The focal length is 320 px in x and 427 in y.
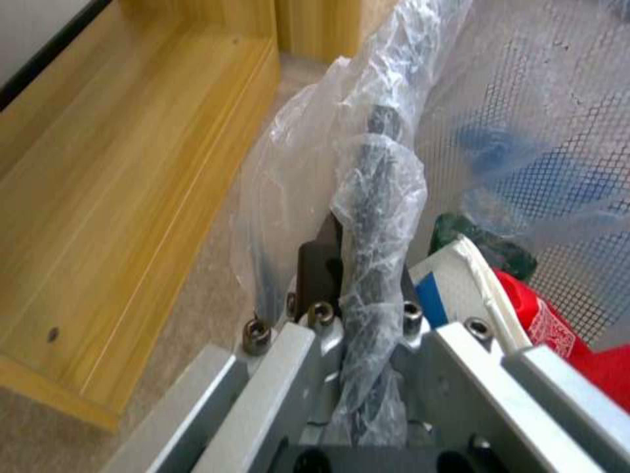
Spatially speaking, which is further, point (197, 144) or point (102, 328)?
point (197, 144)

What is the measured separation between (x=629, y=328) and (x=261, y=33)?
0.612 meters

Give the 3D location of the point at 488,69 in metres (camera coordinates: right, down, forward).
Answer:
(0.096, -0.071, 0.175)

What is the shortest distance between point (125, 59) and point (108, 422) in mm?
481

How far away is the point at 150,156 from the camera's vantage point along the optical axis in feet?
1.600

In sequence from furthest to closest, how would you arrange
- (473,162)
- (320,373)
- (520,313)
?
(473,162) → (520,313) → (320,373)

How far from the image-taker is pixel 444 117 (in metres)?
0.191

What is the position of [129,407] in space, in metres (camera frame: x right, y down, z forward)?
(-0.241, 0.164, 0.413)

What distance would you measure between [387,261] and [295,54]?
0.707m

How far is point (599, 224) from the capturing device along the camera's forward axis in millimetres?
180

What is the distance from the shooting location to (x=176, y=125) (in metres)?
0.516

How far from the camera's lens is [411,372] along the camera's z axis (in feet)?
0.323

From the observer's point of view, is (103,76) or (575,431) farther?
(103,76)

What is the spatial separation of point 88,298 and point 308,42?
556 millimetres

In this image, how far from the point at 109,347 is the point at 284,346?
14.68 inches

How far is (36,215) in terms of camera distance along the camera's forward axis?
0.439 meters

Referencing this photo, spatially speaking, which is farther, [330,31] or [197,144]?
[330,31]

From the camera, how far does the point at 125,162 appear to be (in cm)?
48.2

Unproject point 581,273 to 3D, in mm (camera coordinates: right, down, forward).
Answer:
(162, 15, 191)

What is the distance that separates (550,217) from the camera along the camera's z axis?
19.4 cm

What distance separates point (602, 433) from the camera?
0.202 feet

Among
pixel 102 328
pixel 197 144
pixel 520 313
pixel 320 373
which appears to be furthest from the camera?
pixel 197 144

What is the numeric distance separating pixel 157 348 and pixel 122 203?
0.527 ft
